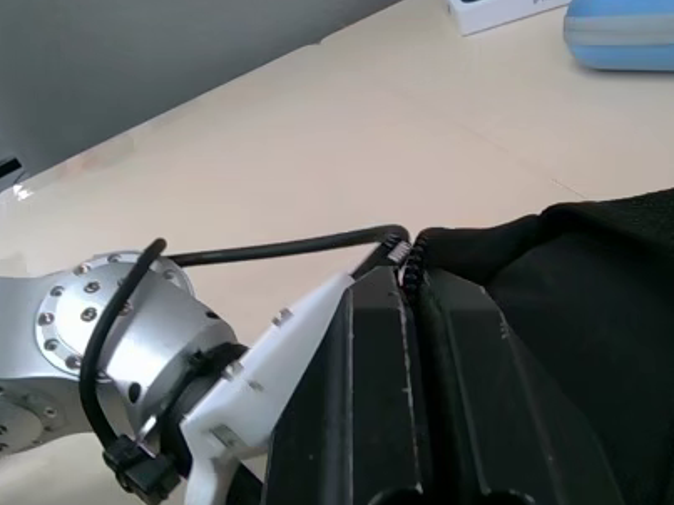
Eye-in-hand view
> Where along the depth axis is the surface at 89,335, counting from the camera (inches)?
Its depth is about 9.1 inches.
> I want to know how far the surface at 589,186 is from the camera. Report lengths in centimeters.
That's 38.8 centimeters.
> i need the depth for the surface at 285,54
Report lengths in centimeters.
The depth is 77.8 centimeters.
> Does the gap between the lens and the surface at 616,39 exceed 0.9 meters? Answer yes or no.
no
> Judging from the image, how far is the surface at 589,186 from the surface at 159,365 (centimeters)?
Approximately 27.9 centimeters.
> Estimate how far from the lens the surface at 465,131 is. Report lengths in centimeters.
Looks like 48.0 centimeters.
